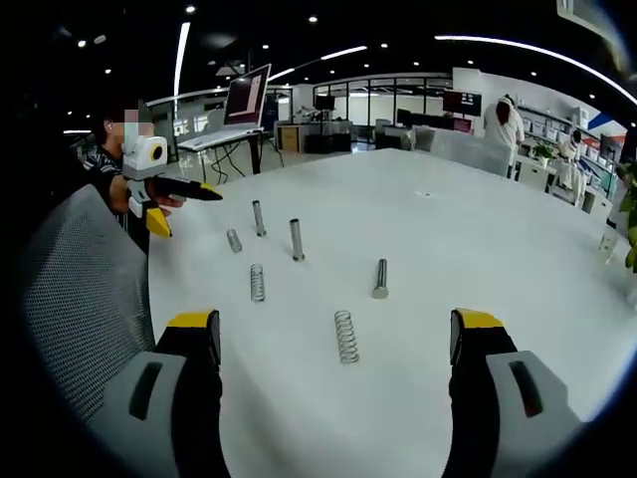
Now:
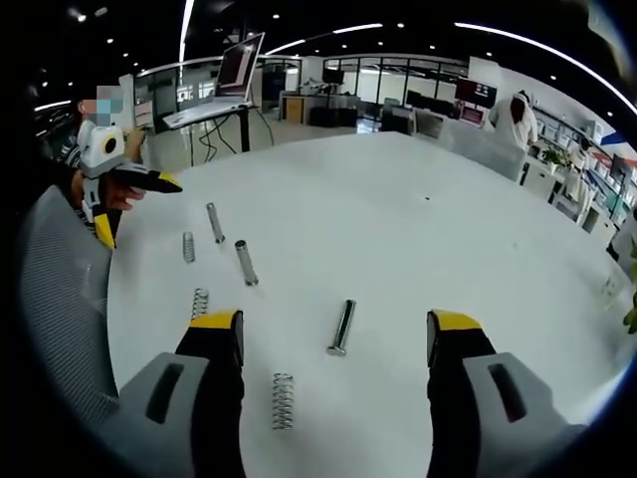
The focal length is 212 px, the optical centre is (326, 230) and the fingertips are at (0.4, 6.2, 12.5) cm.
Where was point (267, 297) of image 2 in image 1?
[313, 267]
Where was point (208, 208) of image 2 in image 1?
[253, 205]
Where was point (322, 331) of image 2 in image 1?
[365, 282]
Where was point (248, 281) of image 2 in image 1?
[296, 257]
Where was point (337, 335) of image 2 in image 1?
[378, 281]
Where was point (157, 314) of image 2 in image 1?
[214, 292]
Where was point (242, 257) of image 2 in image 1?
[294, 233]
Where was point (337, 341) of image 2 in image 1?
[379, 283]
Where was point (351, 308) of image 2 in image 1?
[384, 264]
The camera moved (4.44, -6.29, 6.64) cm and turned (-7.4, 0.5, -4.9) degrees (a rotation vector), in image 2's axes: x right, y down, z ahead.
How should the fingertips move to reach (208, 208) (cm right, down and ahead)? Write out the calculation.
In image 1: (253, 205)
Lens distortion: too large to triangulate
Depth: about 24.4 cm
Right of the camera: about -15.4 cm
Down from the camera: about -2.8 cm
From the fingertips = (right, down, depth) - fingertips = (-15.4, -2.8, 24.4) - (0.4, 6.2, 12.5) = (-15.8, -9.0, 11.9) cm
If I closed now, would that point be between the fingertips? no
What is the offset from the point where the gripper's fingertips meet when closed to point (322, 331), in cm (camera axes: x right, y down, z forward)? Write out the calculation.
In image 1: (365, 282)
Lens distortion: too large to triangulate
Depth: about 18.8 cm
Right of the camera: about -0.4 cm
Down from the camera: about 9.8 cm
From the fingertips = (right, down, depth) - fingertips = (-0.4, 9.8, 18.8) - (0.4, 6.2, 12.5) = (-0.8, 3.6, 6.3) cm
If I closed now, would that point be between the fingertips? no
